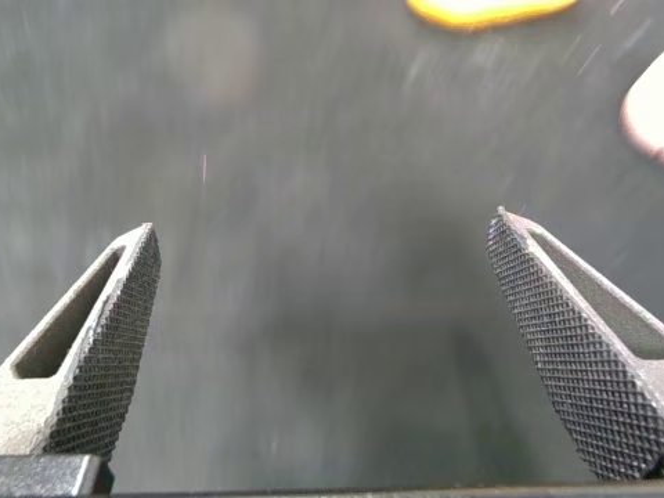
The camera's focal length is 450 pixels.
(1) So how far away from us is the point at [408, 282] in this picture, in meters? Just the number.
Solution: 0.242
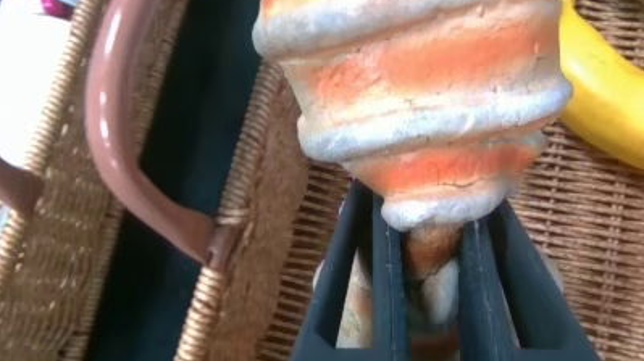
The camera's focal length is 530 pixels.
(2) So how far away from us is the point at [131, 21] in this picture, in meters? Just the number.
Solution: 0.159
